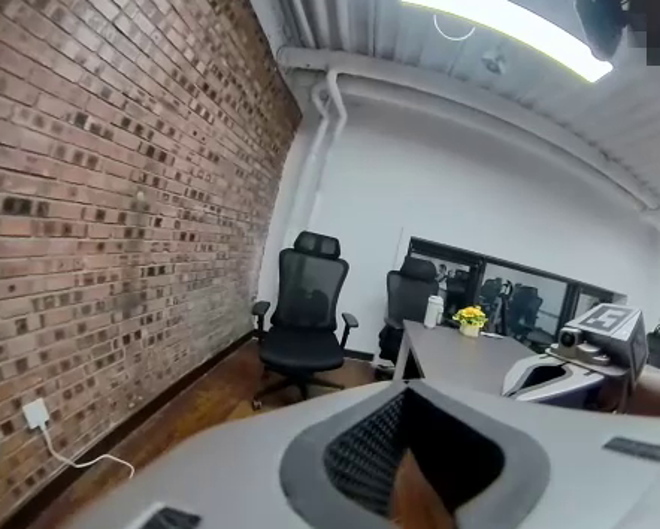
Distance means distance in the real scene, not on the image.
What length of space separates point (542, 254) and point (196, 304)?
311.0 centimetres

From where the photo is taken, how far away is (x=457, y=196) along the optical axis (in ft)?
6.10

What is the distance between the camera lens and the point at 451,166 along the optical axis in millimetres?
1856

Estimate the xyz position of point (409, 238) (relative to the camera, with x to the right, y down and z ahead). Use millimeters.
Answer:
(717, -245, 1948)

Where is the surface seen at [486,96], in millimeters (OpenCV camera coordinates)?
(1028, -1260, 1130)

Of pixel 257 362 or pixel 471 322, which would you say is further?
pixel 257 362

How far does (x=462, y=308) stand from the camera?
2199 millimetres

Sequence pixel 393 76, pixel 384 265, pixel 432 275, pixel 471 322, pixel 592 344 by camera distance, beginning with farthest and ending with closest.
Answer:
pixel 384 265 > pixel 432 275 > pixel 393 76 > pixel 471 322 > pixel 592 344

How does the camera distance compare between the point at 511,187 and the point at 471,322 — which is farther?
the point at 511,187

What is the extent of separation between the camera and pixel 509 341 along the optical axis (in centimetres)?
106.1

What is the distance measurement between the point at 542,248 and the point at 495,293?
750 mm

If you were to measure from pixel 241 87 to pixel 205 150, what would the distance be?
0.47m

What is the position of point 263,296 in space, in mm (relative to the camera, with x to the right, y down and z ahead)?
(-663, 312, 2284)

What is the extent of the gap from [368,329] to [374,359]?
31.6cm

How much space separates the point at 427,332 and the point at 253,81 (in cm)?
191.2

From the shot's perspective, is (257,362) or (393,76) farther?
(257,362)

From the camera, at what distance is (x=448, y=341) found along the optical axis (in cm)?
98.7

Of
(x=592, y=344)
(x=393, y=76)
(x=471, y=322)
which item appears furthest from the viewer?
(x=393, y=76)

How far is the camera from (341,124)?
1797 millimetres

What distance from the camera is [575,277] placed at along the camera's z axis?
1.58 metres

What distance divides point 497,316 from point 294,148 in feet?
9.47

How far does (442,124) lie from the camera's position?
6.060ft

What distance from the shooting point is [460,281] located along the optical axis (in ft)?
7.16
